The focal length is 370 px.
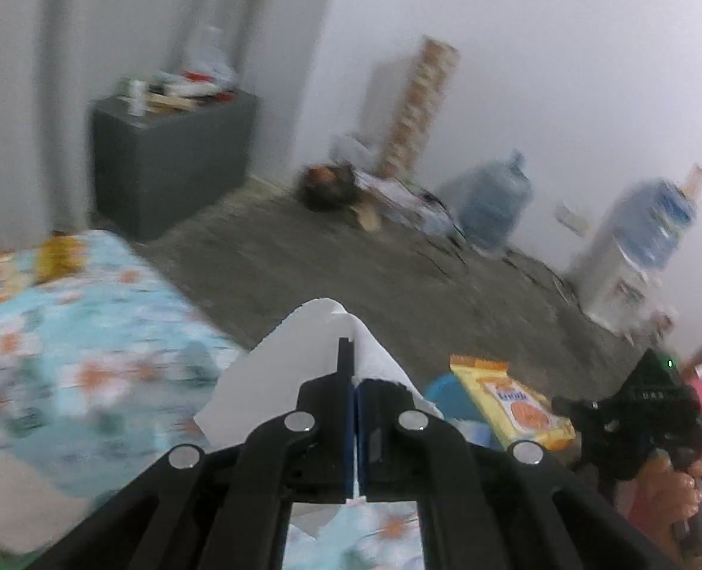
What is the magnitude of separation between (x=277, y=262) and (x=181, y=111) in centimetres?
56.7

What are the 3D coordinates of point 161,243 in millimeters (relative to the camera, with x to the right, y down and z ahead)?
(-602, -126, 1052)

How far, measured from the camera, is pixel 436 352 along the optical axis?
1054mm

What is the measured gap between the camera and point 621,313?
1409mm

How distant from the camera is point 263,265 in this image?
1117 mm

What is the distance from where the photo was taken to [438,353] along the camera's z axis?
1051 millimetres

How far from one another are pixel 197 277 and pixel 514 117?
56.30 inches

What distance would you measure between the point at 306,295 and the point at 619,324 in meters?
1.497

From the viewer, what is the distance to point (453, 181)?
1.664 metres

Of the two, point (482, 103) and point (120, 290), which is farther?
point (482, 103)

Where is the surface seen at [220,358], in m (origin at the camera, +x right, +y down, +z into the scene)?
(-0.117, 0.067, 0.311)

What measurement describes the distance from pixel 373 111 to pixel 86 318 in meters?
1.710

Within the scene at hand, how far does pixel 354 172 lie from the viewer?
1464 mm

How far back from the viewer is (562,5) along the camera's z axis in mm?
1015

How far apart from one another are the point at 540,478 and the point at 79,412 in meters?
0.310

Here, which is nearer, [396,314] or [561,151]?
[396,314]

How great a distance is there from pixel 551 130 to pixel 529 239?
0.552 metres

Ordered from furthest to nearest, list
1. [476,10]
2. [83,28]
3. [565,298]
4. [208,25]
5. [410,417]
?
[565,298] → [476,10] → [208,25] → [83,28] → [410,417]

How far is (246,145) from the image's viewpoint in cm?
125.5

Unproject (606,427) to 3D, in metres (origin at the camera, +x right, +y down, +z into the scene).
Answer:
(0.225, 0.130, 0.248)

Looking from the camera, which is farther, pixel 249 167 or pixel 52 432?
pixel 249 167

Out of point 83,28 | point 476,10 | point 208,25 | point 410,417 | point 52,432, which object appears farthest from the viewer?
point 476,10

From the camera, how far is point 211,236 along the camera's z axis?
114.7 centimetres
